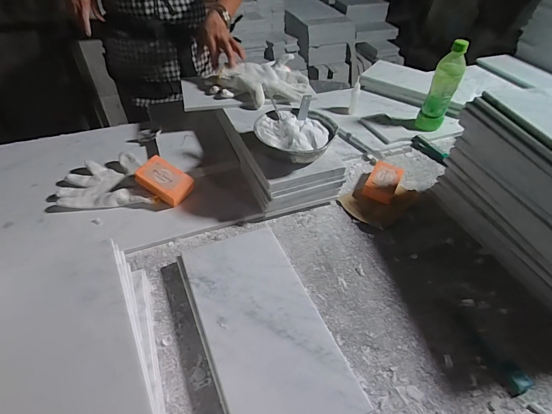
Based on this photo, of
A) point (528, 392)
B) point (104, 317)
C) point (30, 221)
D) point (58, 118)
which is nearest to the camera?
point (104, 317)

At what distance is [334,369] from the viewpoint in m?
0.410

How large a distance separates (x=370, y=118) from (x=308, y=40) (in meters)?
1.391

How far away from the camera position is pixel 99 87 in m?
1.622

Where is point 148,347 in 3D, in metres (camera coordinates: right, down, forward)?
(-0.160, 0.176, 0.426)

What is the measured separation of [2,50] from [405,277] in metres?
1.735

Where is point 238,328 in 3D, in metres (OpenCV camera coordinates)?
(-0.049, 0.159, 0.444)

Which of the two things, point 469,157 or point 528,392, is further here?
point 469,157

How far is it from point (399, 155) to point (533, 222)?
1.129 ft

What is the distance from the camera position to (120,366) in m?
0.343

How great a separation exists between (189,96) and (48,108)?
1189mm

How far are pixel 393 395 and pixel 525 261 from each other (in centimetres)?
31.6

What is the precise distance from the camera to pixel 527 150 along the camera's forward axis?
0.516 metres

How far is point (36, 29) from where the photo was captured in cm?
136.5

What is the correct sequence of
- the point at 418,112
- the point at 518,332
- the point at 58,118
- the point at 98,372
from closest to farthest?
1. the point at 98,372
2. the point at 518,332
3. the point at 418,112
4. the point at 58,118

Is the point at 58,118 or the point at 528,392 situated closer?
the point at 528,392

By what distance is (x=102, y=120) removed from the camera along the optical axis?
168.9 centimetres

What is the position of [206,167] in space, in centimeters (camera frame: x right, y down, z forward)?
(-14.3, -8.2, 70.2)

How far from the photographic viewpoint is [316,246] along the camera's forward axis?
593 mm

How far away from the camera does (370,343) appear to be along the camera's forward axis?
47.0 cm

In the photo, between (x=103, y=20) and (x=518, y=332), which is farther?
(x=103, y=20)

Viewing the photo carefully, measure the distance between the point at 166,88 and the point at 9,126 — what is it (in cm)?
103.8

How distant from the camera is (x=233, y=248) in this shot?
0.538 meters
